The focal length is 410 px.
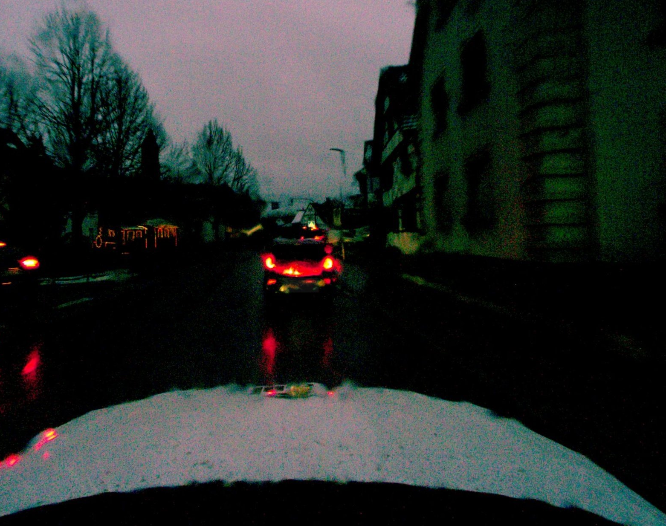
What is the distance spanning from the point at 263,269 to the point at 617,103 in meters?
6.63

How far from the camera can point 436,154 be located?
12.2 meters

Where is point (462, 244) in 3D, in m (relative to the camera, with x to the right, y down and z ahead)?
(3.08, -0.48, 10.59)

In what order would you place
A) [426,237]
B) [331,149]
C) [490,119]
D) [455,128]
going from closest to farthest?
[490,119] < [455,128] < [426,237] < [331,149]

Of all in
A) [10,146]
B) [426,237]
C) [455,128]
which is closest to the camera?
[455,128]

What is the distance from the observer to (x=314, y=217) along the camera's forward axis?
53.0 metres

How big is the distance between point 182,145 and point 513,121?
20901 millimetres

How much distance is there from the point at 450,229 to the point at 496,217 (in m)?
2.79

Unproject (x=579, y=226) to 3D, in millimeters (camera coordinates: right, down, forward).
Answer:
(3757, -584, 6966)

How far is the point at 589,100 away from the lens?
6.78 meters

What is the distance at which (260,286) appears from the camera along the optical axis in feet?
27.9

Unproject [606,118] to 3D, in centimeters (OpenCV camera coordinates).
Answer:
(417, -223, 689)

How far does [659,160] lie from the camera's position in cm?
696

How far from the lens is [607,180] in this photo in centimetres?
694

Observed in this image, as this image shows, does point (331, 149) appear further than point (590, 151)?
Yes

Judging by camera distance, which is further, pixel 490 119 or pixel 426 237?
pixel 426 237

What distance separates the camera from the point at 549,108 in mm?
6821

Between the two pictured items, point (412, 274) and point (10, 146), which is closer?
point (412, 274)

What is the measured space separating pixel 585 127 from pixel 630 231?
5.63ft

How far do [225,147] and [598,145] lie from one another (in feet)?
113

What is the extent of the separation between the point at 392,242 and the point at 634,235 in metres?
14.2

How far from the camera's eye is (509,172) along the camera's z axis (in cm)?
797

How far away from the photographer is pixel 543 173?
6.89 m
